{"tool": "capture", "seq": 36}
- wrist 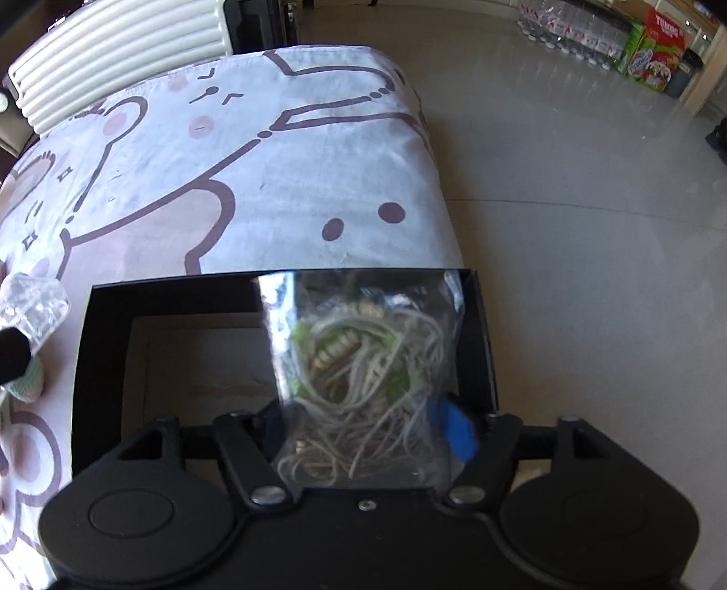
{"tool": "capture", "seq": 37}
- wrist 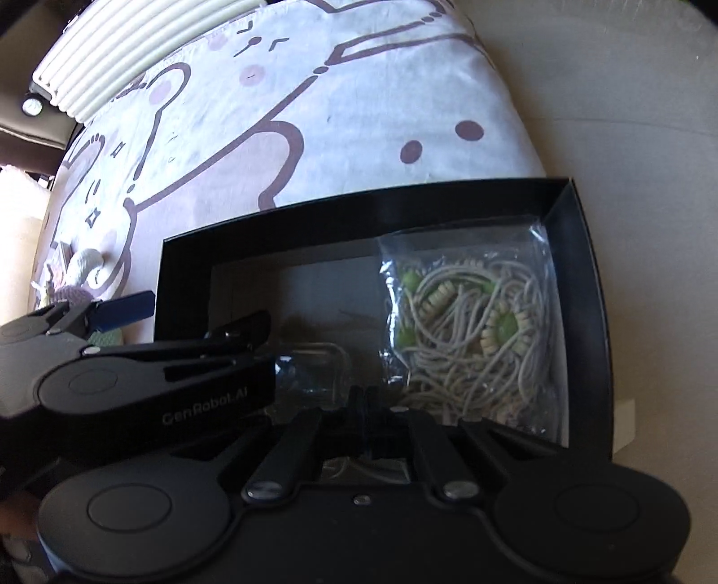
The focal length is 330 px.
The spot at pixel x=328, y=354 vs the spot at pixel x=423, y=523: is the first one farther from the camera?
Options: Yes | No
Yes
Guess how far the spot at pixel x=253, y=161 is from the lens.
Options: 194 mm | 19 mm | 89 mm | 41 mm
194 mm
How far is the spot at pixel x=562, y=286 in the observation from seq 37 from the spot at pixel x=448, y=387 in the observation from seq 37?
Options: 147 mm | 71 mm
71 mm
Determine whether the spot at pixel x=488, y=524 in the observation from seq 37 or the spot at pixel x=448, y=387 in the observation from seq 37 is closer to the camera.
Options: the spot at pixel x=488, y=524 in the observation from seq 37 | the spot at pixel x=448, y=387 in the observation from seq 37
the spot at pixel x=488, y=524 in the observation from seq 37
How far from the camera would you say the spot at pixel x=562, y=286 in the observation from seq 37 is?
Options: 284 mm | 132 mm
132 mm
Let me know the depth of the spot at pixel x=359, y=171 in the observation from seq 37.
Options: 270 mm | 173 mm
173 mm
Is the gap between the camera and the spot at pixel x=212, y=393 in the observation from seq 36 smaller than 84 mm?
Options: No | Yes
No
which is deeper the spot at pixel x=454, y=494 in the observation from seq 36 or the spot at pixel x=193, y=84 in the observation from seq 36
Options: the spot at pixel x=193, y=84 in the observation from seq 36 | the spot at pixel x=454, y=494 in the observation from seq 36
the spot at pixel x=193, y=84 in the observation from seq 36
